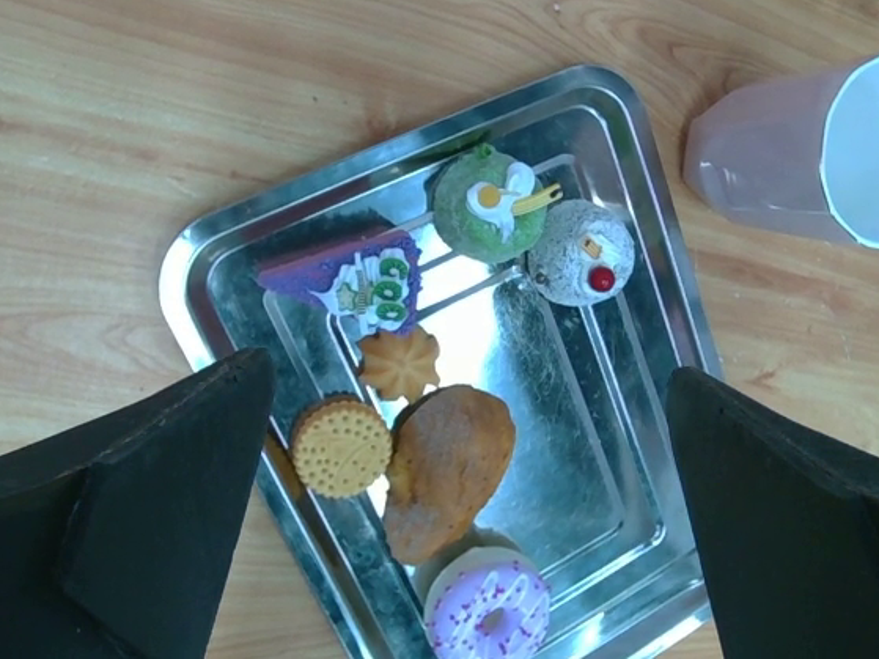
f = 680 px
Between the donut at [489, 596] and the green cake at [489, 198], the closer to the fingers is the green cake.
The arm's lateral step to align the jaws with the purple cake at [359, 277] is 5.0 cm to the left.
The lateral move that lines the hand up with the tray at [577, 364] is 5.8 cm to the right.
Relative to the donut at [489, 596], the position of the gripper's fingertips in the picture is higher.
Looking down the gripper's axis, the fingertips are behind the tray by 13.2 cm.
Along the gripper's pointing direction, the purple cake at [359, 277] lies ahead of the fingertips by 11.0 cm.
